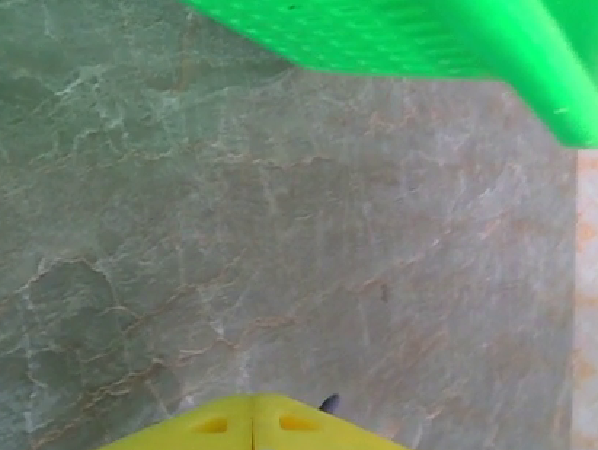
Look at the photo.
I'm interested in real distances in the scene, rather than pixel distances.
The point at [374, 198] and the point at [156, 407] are 13.4 centimeters apart.
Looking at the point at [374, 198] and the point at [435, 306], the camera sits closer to the point at [374, 198].
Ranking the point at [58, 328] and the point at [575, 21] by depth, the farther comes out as the point at [575, 21].
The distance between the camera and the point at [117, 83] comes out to 14.4 centimeters.
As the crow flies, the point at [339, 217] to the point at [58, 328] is 12.4 centimeters.
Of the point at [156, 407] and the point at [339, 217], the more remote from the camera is the point at [339, 217].
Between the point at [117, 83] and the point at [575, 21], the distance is 13.9 centimeters.
